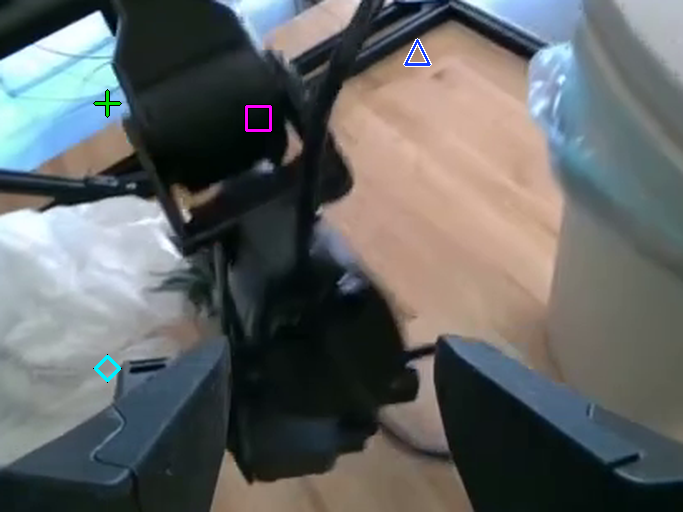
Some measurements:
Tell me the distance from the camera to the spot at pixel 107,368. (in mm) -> Around 445 mm
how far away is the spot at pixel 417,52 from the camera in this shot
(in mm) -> Around 732 mm
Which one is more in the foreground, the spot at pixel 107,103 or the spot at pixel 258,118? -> The spot at pixel 258,118
